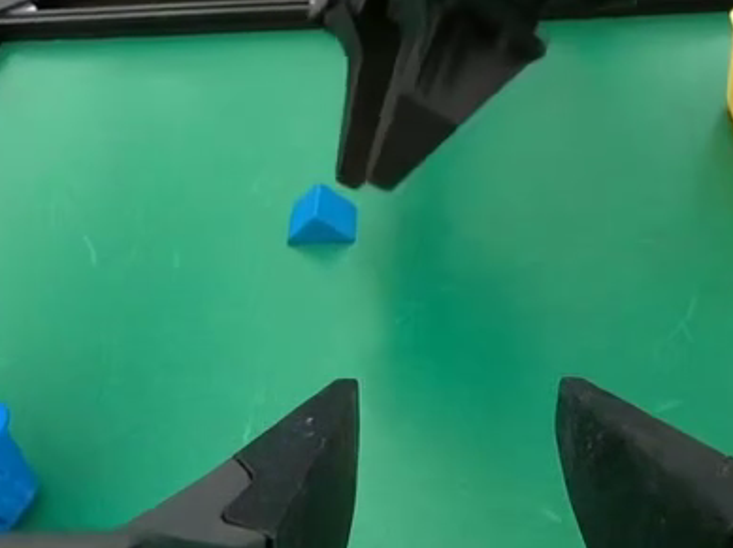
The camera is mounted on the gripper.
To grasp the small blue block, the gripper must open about 3.8 cm.
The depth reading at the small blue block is 34.8 cm.
